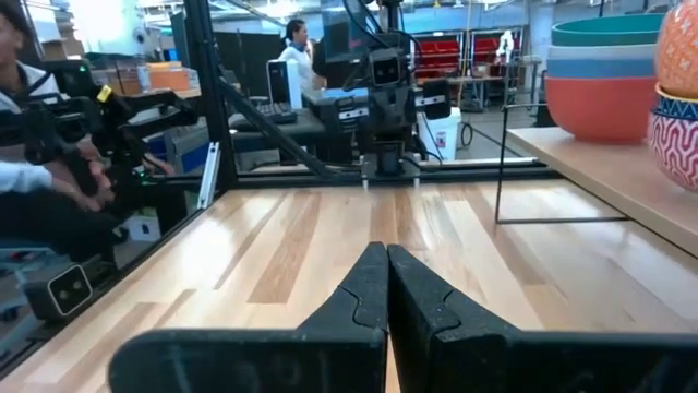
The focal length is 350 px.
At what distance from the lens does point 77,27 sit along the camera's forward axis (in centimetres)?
350.8

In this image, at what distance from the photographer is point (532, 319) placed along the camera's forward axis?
352mm

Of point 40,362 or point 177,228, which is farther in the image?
point 177,228

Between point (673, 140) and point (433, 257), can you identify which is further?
point (433, 257)

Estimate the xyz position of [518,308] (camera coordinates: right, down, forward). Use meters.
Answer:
(0.172, 0.112, 0.368)

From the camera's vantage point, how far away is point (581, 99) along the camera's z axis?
0.37 metres

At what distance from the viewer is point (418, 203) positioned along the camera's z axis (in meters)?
0.65

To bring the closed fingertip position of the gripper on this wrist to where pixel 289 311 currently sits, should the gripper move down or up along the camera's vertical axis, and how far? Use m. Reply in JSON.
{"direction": "down", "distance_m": 0.102}

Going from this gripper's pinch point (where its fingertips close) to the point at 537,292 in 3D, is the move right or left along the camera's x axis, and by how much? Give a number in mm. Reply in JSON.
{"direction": "right", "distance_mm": 193}

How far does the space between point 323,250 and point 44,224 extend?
4.425 ft

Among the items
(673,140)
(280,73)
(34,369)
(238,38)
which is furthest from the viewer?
(238,38)

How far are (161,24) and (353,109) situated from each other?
191.25 inches

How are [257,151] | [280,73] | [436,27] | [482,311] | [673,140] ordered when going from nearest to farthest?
[482,311]
[673,140]
[257,151]
[280,73]
[436,27]

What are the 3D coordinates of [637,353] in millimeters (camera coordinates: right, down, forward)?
(28, 15, 35)

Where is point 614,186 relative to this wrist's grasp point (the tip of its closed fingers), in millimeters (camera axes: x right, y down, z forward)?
(191, -30, 162)

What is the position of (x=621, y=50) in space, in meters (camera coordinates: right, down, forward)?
(0.254, -0.142, 0.333)

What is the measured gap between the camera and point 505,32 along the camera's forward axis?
4.67 meters

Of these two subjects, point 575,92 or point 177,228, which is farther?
point 177,228

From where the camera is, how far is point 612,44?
0.34 meters

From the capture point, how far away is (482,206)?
0.62m

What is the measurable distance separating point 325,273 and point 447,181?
40.4cm

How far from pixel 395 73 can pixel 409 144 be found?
215 mm

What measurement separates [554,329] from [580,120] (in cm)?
22.3

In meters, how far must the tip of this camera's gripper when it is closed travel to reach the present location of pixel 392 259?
0.02

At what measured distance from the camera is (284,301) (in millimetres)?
401

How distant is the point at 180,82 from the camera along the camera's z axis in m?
2.33

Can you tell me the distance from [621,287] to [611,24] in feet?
1.02
